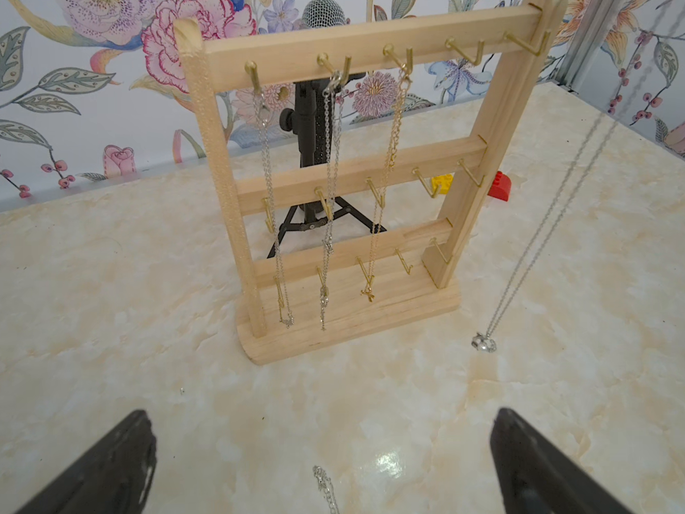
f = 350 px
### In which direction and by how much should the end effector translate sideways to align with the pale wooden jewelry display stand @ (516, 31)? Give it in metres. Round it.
Right by 0.12m.

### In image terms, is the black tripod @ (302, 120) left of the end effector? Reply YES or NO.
YES.

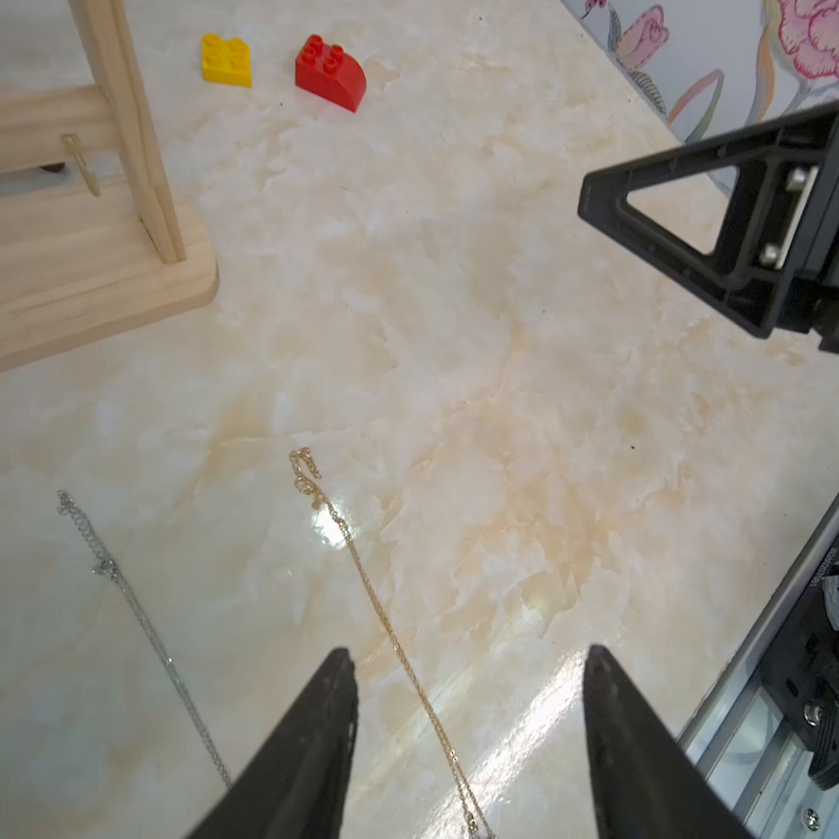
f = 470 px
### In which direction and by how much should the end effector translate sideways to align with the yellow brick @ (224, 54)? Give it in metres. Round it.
Left by 0.18m.

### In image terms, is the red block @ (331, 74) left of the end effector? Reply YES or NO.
YES.

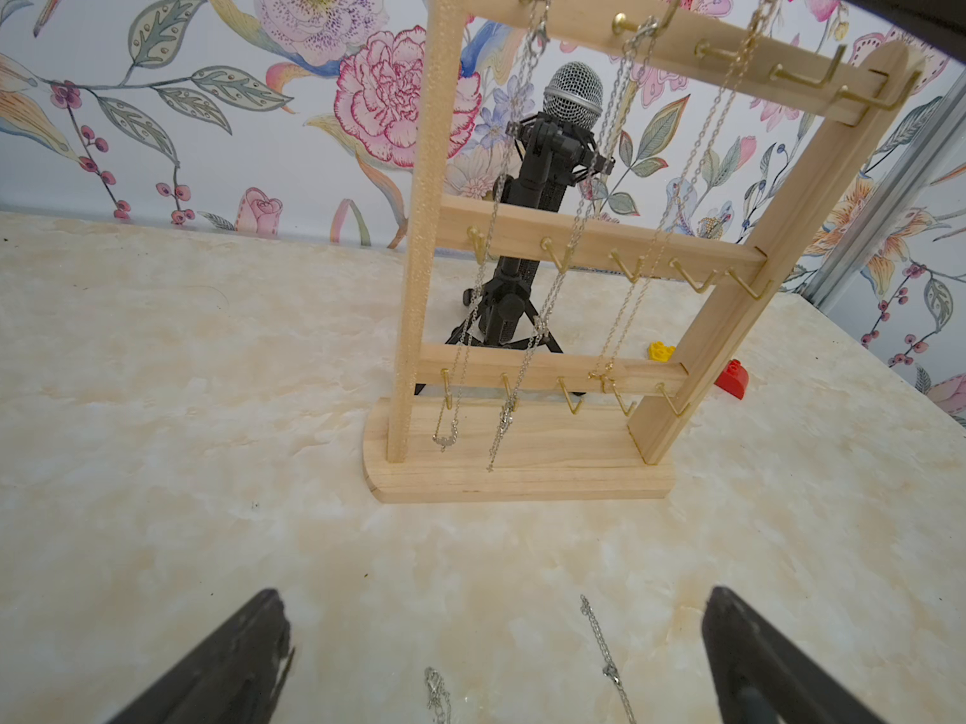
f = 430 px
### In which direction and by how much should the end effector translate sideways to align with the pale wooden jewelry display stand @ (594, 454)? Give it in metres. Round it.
Right by 0.08m.

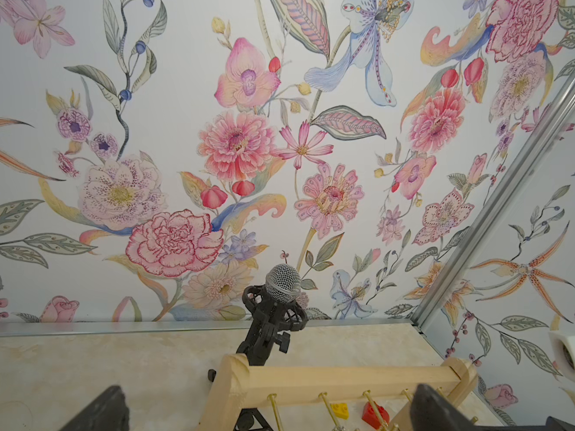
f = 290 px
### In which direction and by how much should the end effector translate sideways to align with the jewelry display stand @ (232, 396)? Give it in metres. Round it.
Left by 0.02m.

